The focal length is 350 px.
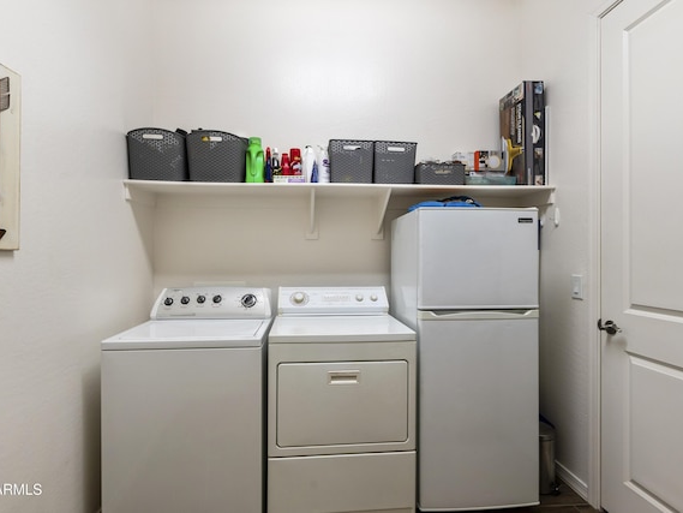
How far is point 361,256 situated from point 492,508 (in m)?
1.45

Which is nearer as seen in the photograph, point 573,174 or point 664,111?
point 664,111

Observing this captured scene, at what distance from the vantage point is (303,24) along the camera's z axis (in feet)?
7.28

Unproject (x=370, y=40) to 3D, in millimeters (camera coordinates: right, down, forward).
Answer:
(188, -1410, 2259)

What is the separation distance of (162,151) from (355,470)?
1.82 metres

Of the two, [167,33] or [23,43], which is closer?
[23,43]

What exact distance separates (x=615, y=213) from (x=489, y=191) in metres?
0.65

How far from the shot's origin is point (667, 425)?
1340 millimetres

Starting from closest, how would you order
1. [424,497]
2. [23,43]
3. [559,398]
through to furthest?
[23,43] < [424,497] < [559,398]

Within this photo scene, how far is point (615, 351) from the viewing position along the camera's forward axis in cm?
159

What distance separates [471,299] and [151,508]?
1610 millimetres

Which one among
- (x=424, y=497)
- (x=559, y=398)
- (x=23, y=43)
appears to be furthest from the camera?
(x=559, y=398)

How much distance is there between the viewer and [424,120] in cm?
229

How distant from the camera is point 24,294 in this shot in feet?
3.78

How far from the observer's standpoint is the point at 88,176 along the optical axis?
148 cm

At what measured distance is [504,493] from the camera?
1.60 m

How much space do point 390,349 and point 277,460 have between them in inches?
26.6

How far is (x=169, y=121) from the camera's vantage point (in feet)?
7.06

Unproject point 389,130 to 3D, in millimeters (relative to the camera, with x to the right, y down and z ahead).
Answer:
(314, -825, 2270)

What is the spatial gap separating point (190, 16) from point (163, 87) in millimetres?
475

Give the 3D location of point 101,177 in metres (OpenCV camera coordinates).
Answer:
(-1.10, -0.36, 1.58)

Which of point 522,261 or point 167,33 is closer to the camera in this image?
point 522,261

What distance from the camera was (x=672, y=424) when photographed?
1321 mm
